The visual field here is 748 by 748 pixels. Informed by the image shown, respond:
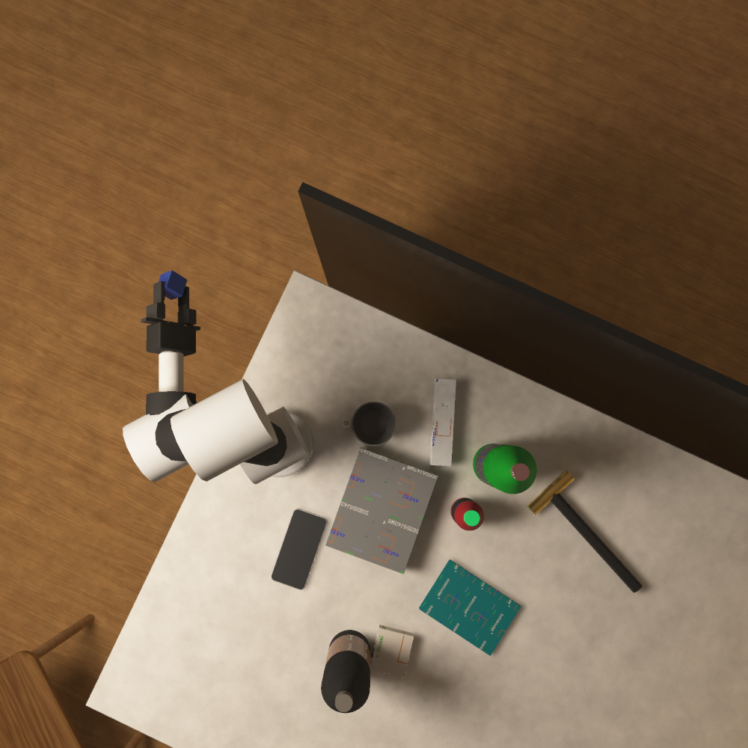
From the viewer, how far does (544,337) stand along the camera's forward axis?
1.704 meters

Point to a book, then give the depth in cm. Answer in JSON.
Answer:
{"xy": [470, 607], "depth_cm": 162.9}

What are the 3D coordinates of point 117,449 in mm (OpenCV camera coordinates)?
(-826, 244, 2518)

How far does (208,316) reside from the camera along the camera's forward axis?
2549 millimetres

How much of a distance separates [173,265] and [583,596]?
5.406 feet

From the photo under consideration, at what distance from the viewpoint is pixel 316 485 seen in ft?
5.443

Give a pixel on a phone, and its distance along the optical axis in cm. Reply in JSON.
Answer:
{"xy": [298, 549], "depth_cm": 164.1}

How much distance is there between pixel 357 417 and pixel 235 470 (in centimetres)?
28.6

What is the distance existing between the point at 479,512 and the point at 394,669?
1.229ft

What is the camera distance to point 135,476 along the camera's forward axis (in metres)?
2.512

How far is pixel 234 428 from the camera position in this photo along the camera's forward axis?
1073mm

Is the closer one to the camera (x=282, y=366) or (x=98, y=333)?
(x=282, y=366)

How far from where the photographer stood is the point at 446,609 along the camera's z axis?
1.629 m

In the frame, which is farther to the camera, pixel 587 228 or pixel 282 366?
pixel 587 228

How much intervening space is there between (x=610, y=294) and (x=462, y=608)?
1325 mm

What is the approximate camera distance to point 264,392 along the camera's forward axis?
1.673 metres

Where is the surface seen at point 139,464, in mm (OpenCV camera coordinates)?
(-371, 144, 1240)

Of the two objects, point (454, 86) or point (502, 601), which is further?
point (454, 86)

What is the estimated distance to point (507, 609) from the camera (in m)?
1.628
